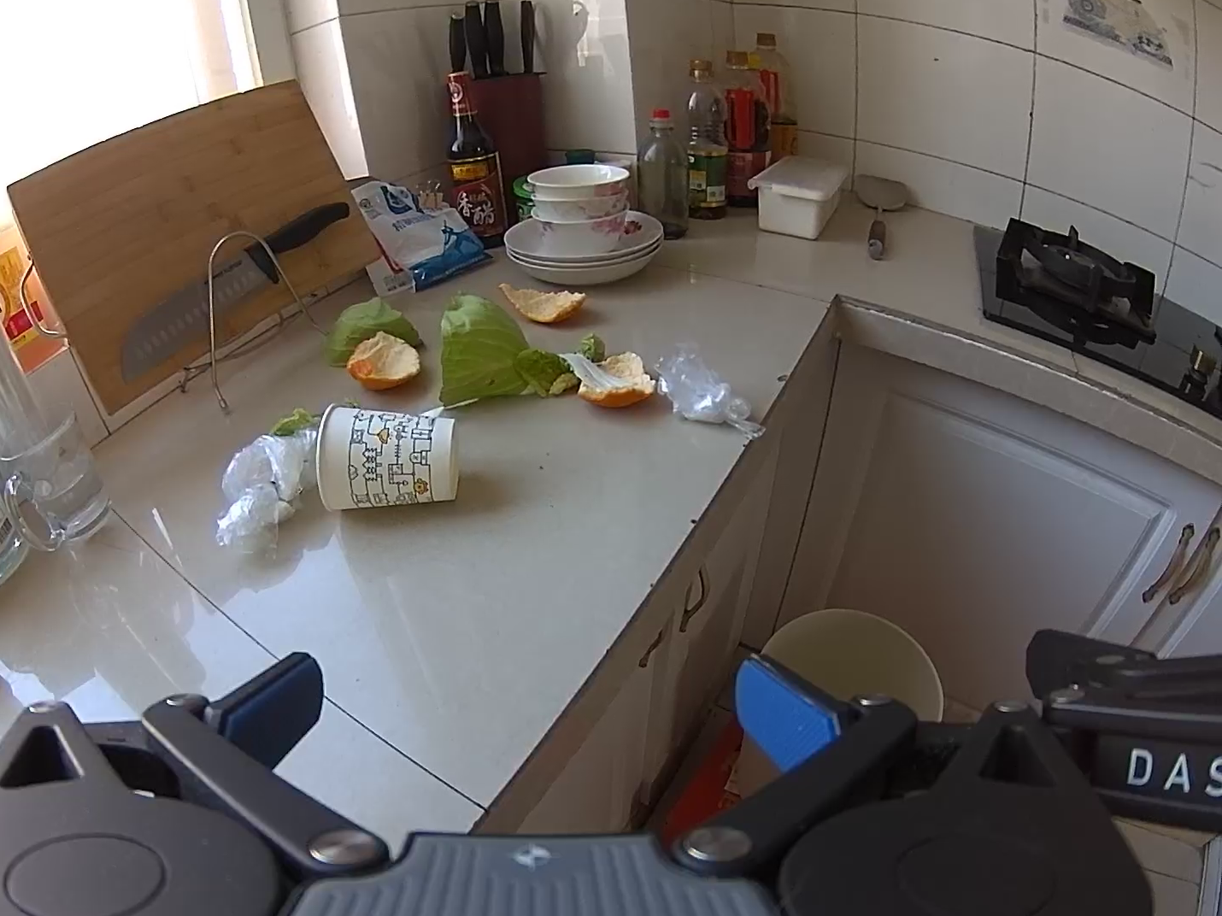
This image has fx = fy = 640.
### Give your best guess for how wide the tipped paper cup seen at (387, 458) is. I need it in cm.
It's about 6.1 cm across.

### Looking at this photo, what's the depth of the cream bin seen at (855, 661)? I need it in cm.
Depth: 77.2 cm.

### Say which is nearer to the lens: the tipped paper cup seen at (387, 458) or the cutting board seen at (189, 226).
Should be the tipped paper cup.

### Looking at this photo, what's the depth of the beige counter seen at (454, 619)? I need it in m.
Looks like 0.348 m.

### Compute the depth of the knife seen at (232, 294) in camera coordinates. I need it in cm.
I'd estimate 54.9 cm.

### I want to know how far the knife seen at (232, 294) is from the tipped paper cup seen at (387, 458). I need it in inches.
I'd say 12.4 in.

